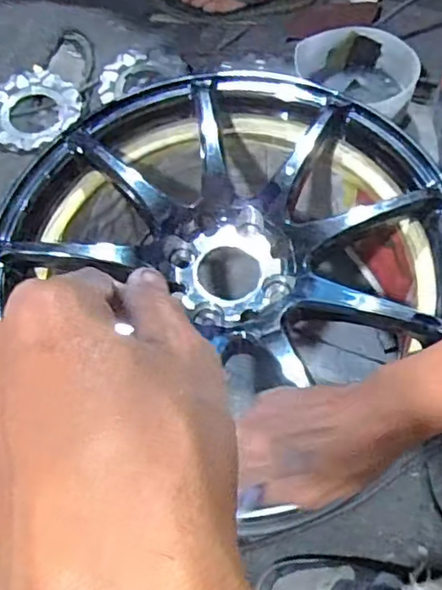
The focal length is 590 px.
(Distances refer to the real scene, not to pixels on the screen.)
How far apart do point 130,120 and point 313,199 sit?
0.815 ft

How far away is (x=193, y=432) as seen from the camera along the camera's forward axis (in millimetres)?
142

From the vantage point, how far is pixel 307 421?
377 millimetres

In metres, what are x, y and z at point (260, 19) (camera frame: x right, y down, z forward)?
(0.062, -0.423, 0.907)

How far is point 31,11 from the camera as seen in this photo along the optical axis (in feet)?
3.110

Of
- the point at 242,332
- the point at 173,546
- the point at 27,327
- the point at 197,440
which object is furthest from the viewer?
the point at 242,332

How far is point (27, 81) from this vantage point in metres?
0.876

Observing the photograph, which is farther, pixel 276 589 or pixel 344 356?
pixel 344 356

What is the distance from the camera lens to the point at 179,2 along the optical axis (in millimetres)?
935

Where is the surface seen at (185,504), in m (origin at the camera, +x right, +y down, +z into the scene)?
(-0.007, 0.044, 0.127)

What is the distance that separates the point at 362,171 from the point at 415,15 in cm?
46.3

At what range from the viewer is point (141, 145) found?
0.637 metres

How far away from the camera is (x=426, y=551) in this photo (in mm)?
596

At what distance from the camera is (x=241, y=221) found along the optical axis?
1.924ft

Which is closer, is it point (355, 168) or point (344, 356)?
point (355, 168)

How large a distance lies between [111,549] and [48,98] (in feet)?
2.804

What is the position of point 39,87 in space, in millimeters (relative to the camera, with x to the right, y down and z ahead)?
(-263, -301, 873)

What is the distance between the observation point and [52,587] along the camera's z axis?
0.119 metres

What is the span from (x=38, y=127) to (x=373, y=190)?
1.661ft

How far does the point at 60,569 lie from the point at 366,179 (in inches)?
21.74

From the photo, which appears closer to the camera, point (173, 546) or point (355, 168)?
point (173, 546)

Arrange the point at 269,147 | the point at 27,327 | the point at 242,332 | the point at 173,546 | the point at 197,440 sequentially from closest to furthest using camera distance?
the point at 173,546
the point at 197,440
the point at 27,327
the point at 242,332
the point at 269,147

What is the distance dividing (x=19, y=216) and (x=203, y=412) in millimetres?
469
